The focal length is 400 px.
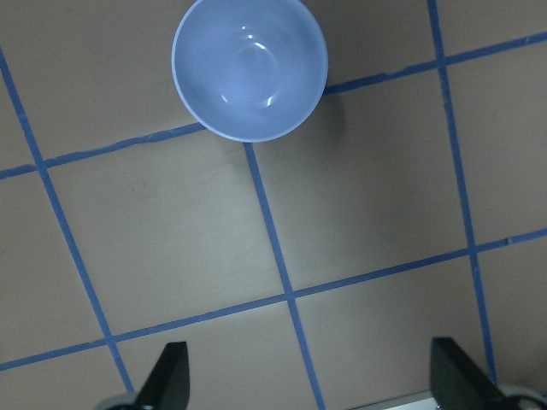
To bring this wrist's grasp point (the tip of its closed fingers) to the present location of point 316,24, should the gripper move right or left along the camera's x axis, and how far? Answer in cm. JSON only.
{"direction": "right", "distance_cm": 2.6}

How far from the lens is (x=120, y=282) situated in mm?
496

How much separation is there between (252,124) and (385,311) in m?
0.298

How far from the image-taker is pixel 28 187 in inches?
18.31

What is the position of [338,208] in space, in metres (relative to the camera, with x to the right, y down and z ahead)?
(0.078, 0.003, 0.488)

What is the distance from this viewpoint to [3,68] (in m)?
0.436

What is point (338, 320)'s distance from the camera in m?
0.520

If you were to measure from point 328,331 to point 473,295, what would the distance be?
0.197 metres

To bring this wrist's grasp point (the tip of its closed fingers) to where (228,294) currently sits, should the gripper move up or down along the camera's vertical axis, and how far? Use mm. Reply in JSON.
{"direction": "down", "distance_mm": 55}

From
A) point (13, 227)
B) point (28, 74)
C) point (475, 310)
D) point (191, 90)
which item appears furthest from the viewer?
point (475, 310)

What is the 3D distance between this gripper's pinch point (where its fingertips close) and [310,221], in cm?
33.3

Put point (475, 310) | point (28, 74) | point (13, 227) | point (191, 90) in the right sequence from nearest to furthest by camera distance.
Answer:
point (191, 90), point (28, 74), point (13, 227), point (475, 310)

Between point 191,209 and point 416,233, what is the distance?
0.925 feet

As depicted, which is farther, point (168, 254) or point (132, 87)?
point (168, 254)

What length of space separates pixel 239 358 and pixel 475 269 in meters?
0.329

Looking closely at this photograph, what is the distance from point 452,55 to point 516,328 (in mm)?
369

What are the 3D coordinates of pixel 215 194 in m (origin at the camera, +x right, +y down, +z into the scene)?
(-0.072, -0.015, 0.477)

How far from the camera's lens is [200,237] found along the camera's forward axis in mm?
488

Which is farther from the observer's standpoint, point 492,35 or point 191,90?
point 492,35

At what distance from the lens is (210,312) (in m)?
0.511

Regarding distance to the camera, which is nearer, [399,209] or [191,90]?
[191,90]

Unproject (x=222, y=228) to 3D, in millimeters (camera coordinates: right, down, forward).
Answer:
(-65, 27, 487)

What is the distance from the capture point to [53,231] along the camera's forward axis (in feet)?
1.569

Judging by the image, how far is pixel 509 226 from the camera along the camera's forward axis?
1.646 feet

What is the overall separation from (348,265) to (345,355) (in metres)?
0.129

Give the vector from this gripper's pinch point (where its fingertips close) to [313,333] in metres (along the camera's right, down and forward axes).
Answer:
(0.037, 0.110, 0.363)

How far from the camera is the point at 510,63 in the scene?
459mm
